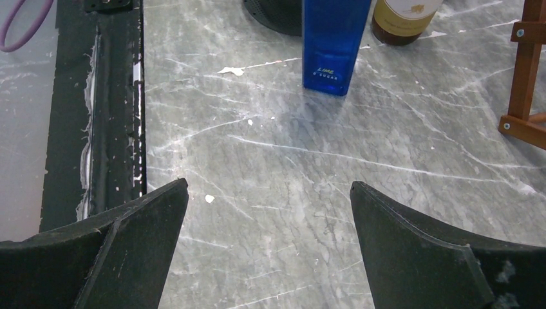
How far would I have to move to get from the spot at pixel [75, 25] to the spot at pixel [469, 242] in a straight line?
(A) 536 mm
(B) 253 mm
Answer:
A
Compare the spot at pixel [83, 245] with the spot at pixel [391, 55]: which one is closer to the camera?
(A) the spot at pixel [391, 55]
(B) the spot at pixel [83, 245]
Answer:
B
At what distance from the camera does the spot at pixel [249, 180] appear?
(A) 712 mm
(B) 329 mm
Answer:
B
